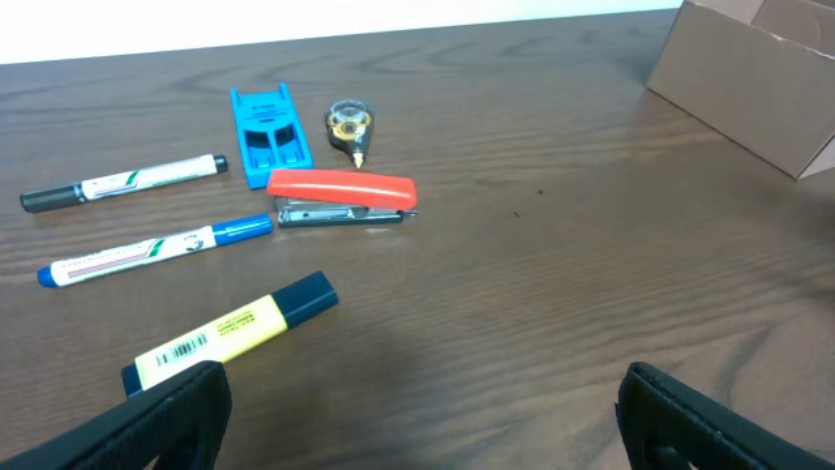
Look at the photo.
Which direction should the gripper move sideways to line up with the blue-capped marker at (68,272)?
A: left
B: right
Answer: A
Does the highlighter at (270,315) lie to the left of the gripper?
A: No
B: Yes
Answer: B
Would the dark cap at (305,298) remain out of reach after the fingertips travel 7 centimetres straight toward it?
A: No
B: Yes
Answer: B
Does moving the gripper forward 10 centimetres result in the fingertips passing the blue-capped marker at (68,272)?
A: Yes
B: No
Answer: B
